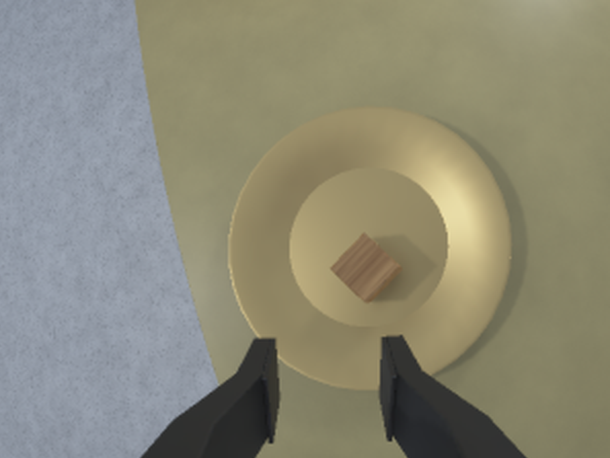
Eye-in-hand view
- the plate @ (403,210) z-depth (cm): 38
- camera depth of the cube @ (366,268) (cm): 34
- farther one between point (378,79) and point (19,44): point (19,44)
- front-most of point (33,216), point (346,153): point (346,153)
